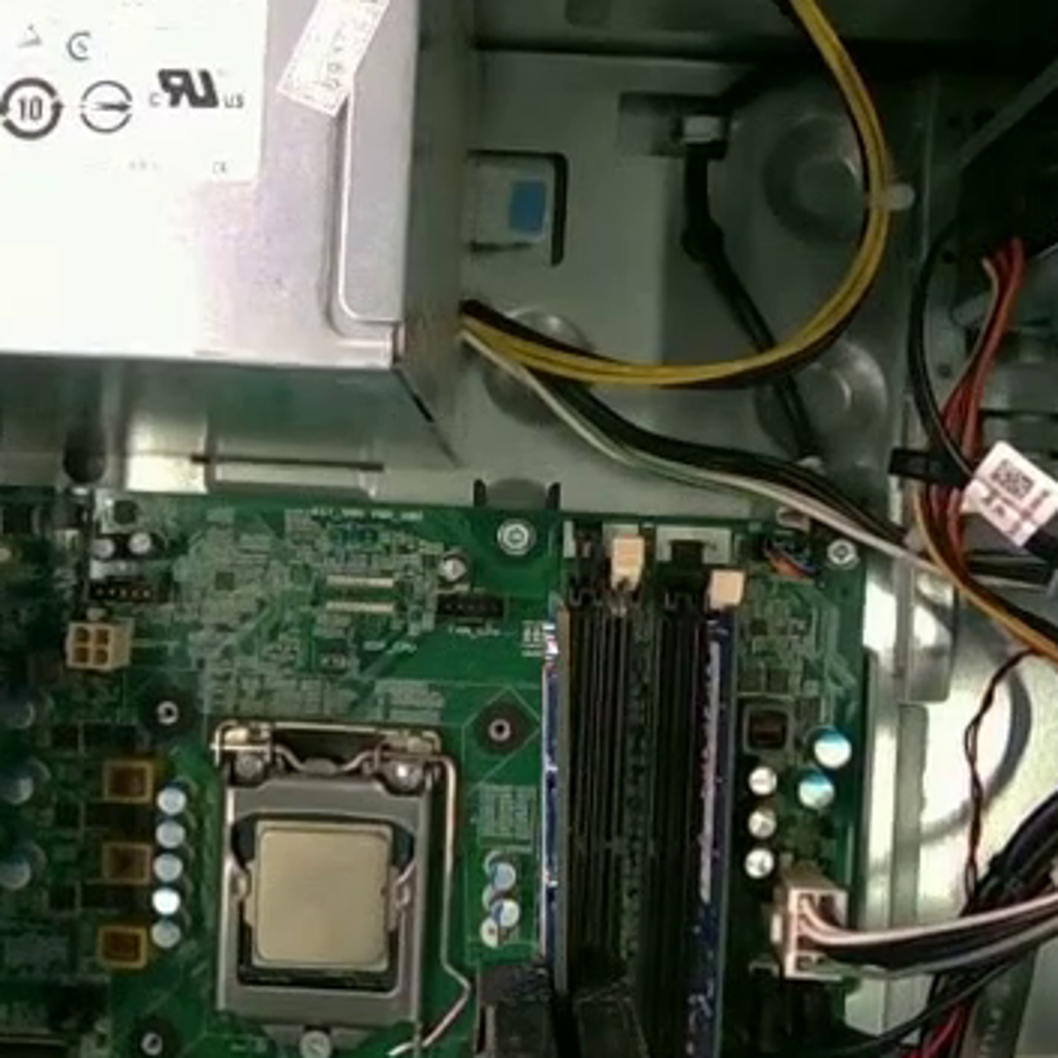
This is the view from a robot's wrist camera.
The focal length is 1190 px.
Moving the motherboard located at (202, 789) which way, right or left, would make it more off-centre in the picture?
Left.
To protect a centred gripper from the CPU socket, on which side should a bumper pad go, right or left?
Left.
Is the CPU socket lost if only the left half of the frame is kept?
No.
